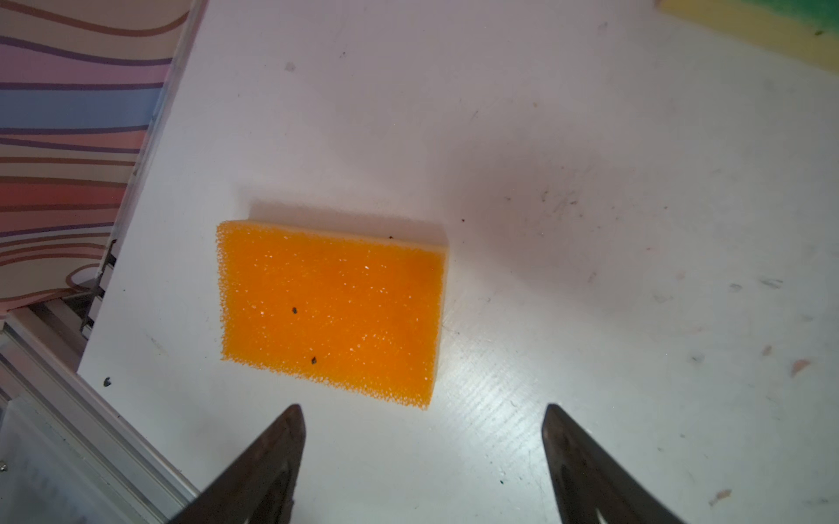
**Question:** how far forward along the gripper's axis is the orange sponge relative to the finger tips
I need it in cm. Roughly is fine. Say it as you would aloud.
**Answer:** Six centimetres.

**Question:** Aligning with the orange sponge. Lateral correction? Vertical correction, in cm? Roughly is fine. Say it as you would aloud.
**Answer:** Left by four centimetres, then up by one centimetre.

